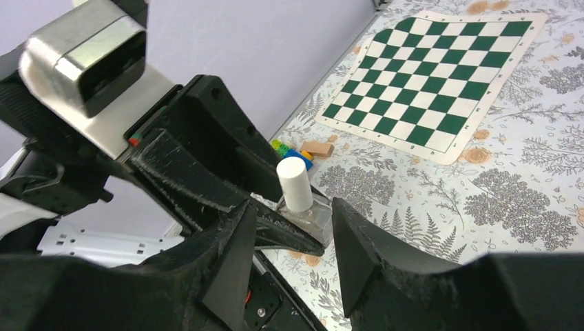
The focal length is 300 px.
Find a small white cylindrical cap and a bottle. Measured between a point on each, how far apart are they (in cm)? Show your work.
Small white cylindrical cap: pixel (290, 169), depth ≈ 15.6 cm
Bottle: pixel (305, 207), depth ≈ 17.1 cm
Gap across the image ≈ 2.3 cm
Depth gap = 17.1 − 15.6 = 1.5 cm
Straight-line distance = √(gap across the image² + depth gap²) = √(2.3² + 1.5²) = 2.7 cm
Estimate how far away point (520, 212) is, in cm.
38.3
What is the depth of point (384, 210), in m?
0.487
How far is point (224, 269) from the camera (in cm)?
8.2
